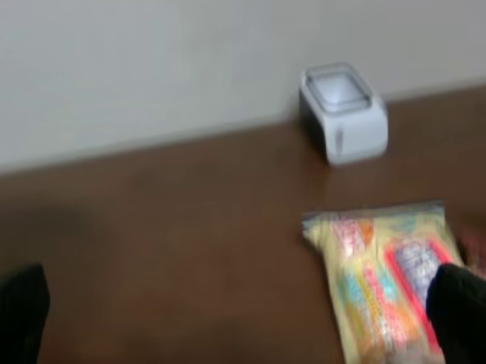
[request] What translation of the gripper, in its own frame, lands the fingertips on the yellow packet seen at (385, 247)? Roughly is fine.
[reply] Right 12 cm; down 14 cm; forward 17 cm.
